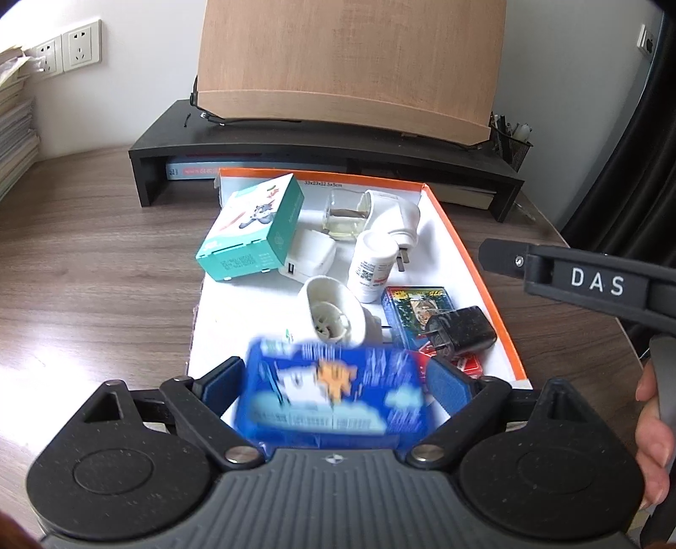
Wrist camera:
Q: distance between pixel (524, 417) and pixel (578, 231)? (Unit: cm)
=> Around 83.2 centimeters.
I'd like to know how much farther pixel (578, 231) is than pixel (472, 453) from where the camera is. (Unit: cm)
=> By about 59.0 centimeters.
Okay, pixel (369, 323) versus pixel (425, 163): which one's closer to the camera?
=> pixel (369, 323)
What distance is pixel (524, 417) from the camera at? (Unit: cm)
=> About 8.6 centimeters from the camera.
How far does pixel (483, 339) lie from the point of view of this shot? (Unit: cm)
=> 20.9 centimeters, roughly.
